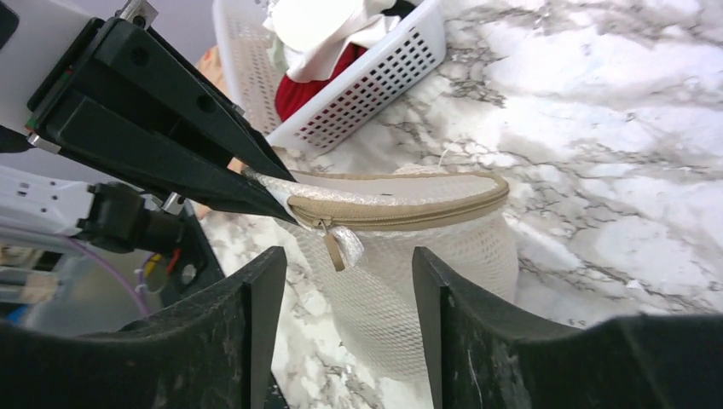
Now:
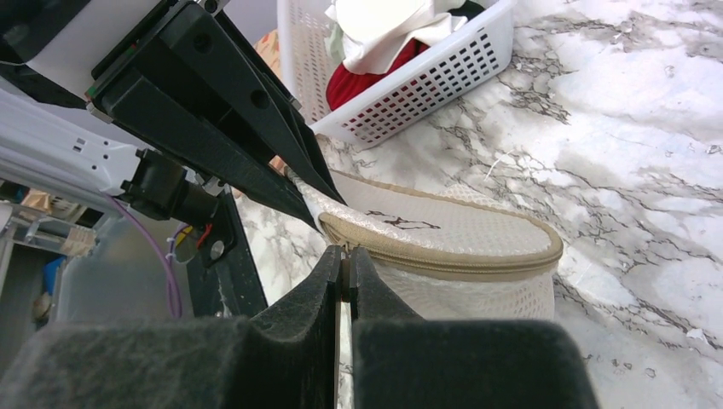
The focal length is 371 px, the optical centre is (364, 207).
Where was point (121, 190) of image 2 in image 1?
[77, 229]
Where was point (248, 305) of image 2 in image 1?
hidden
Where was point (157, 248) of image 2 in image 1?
[124, 281]
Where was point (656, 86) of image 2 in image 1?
[577, 64]
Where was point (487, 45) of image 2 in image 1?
[420, 42]
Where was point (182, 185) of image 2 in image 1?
[143, 214]
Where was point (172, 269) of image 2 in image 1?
[144, 301]
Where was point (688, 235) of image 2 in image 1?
[618, 197]
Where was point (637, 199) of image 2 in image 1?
[572, 170]
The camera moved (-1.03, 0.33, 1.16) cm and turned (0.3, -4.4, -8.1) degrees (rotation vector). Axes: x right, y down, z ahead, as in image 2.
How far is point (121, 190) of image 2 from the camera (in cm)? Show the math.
Same point in image 1: (77, 229)
Lens distortion: small
Corrected for the turn = (77, 229) rotated by (-0.3, 4.4, 8.1) degrees = (120, 193)
Disparity in y = 193 - 190 = 3 px, too small to triangulate
Estimated depth ~ 47.5 cm
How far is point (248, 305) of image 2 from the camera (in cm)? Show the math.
Same point in image 1: hidden, so can't triangulate
Estimated depth ~ 47.6 cm
